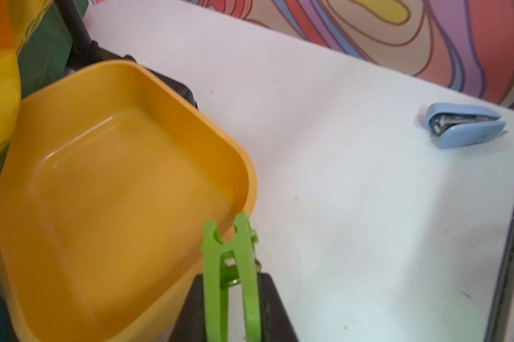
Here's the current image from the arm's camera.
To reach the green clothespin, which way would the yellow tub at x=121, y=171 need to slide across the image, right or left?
Right
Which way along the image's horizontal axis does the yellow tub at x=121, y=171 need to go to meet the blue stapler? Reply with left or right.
Right
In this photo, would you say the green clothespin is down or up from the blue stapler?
Down
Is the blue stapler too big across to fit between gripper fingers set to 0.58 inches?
Yep
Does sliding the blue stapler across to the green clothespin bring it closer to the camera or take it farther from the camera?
Closer
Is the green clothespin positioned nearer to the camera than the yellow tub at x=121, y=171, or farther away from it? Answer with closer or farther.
Closer
